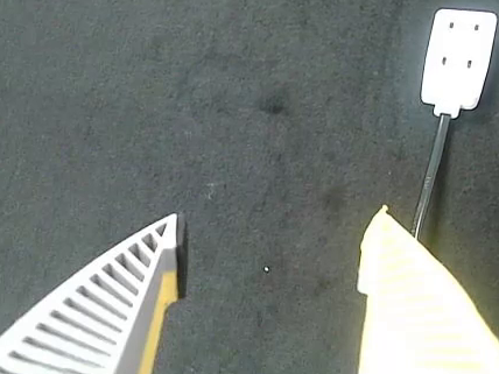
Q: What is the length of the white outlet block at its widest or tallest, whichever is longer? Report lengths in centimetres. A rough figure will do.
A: around 6 centimetres
